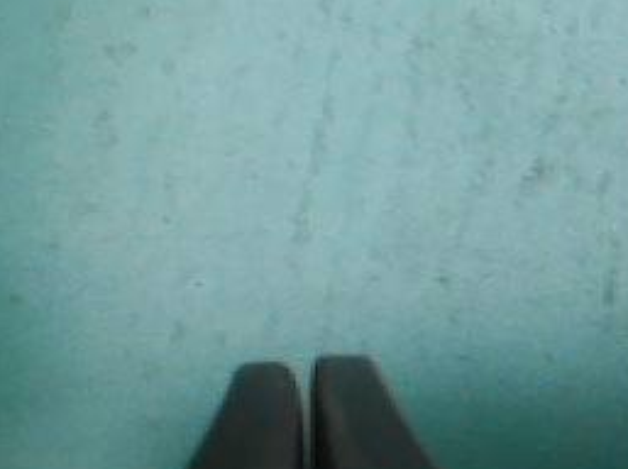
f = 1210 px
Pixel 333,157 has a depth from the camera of 0.272 m.
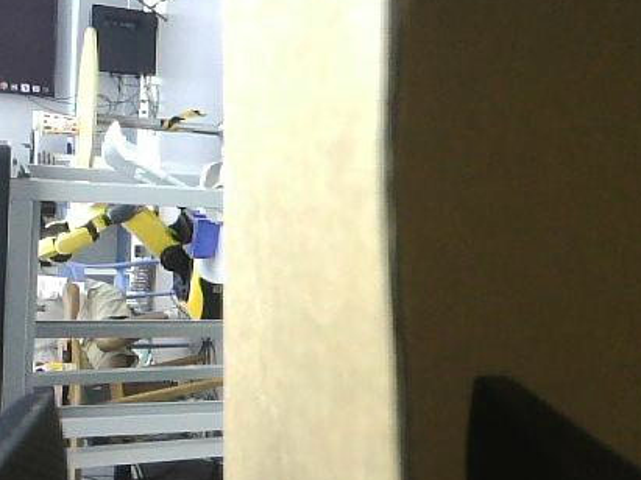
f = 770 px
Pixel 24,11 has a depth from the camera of 4.628 m.
